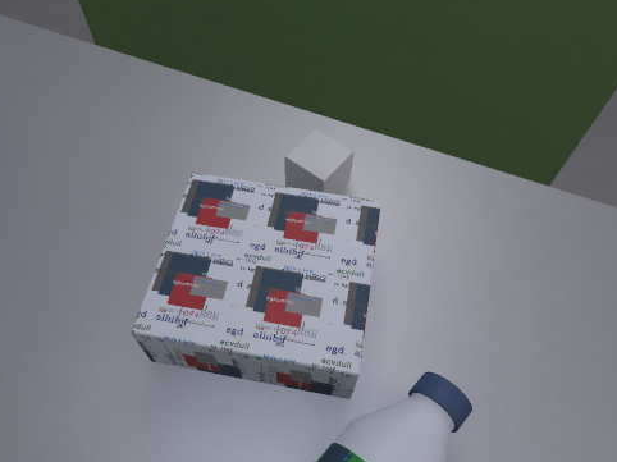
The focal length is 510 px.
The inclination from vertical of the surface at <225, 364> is 0 degrees.
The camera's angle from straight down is 33 degrees.
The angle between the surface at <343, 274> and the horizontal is 0 degrees.
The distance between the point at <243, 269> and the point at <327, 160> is 11 centimetres.
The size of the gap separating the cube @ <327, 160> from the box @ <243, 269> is 2 centimetres.
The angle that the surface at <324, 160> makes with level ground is 0 degrees.
